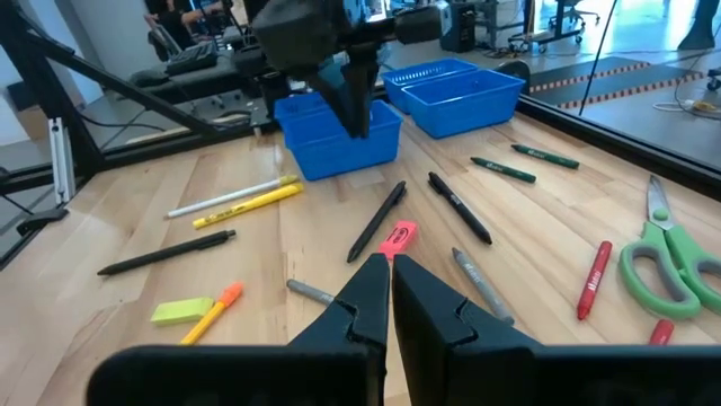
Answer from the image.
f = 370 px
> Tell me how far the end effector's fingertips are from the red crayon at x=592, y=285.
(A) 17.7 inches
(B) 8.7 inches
(B)
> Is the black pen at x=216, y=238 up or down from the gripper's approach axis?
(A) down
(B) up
(A)
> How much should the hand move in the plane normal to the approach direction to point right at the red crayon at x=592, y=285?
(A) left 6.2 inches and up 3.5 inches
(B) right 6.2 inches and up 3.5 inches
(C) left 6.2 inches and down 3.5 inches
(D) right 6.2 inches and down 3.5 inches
(D)
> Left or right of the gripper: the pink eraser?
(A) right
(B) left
(A)
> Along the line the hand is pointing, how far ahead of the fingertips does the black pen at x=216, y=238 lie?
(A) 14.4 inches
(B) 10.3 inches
(B)
